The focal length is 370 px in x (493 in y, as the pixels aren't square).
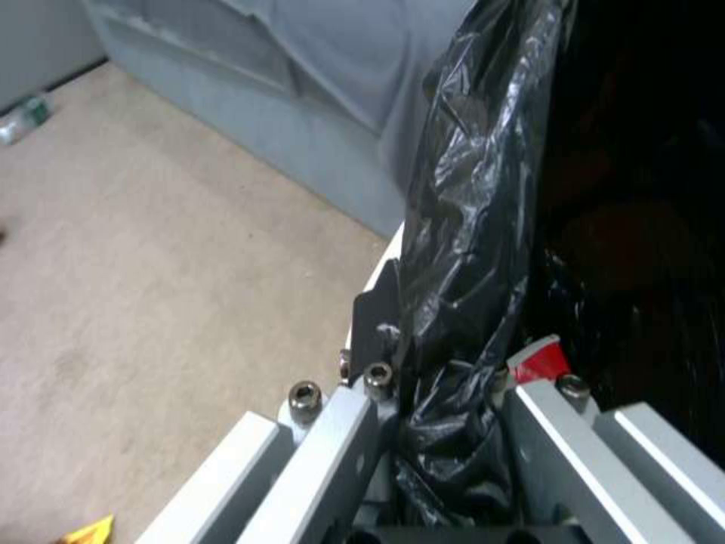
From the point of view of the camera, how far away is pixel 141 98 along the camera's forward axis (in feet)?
3.700

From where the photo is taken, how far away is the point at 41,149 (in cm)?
103.8

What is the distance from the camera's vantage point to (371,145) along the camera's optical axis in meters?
0.541

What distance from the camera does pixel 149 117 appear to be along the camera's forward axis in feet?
3.440

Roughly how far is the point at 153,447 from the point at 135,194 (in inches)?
20.73

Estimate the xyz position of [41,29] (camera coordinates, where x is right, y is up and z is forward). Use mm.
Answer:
(-1059, 616, 1206)

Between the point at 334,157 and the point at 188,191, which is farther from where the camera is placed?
the point at 188,191

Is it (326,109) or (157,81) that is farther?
(157,81)

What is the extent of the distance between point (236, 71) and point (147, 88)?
24.91 inches

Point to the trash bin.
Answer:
[468, 227]

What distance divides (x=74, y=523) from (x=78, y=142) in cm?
89.0

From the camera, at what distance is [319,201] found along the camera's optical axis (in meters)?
0.730

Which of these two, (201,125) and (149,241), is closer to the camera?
(149,241)

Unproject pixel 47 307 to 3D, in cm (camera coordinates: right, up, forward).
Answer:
(-58.6, -4.0, 68.0)

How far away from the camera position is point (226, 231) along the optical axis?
0.724 meters

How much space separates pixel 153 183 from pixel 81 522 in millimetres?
581

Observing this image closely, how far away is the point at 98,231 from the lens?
786mm

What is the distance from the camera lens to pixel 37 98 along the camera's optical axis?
113.5cm
